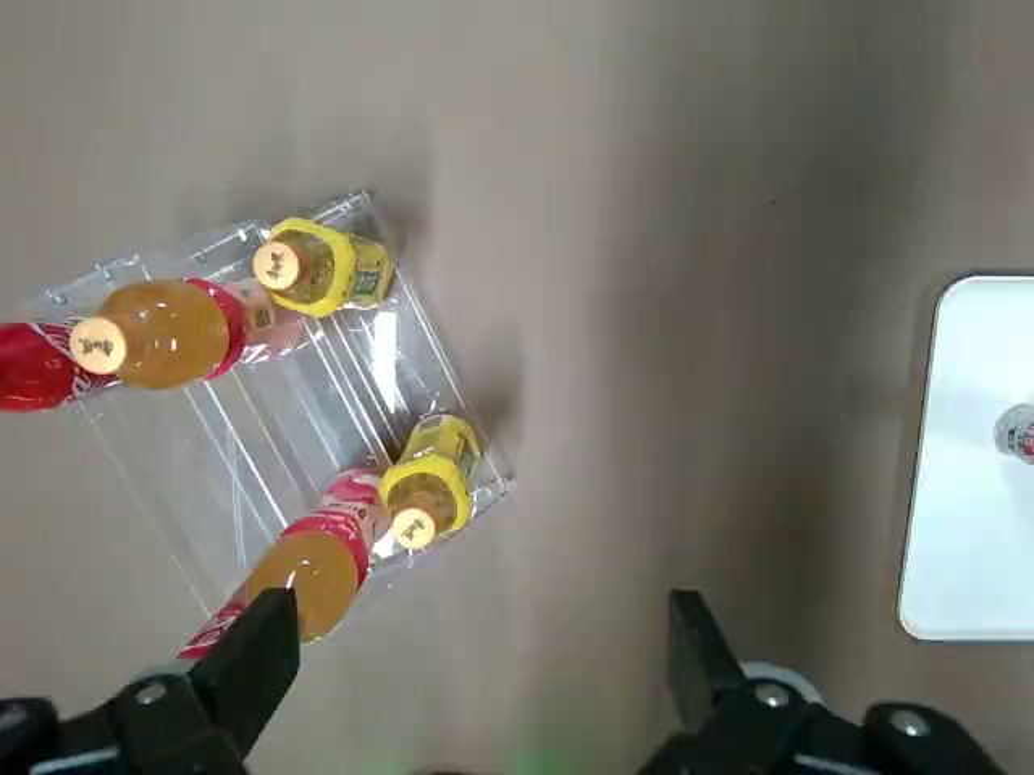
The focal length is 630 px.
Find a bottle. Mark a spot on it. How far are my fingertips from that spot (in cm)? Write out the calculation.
Where the fingertips would meet: at (486, 599), depth: about 15.6 cm
Bottle: at (425, 491), depth: about 43.9 cm
Ahead = object depth - fingertip depth = 43.9 - 15.6 = 28.3 cm
Right of the fingertips: about -5.7 cm
Down from the fingertips: about 1.6 cm
Distance = sqrt(ahead^2 + right^2 + down^2) = sqrt(28.3^2 + (-5.7)^2 + 1.6^2) = 28.9 cm
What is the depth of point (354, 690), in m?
0.675
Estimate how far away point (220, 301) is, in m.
0.388
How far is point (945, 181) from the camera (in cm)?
58.3
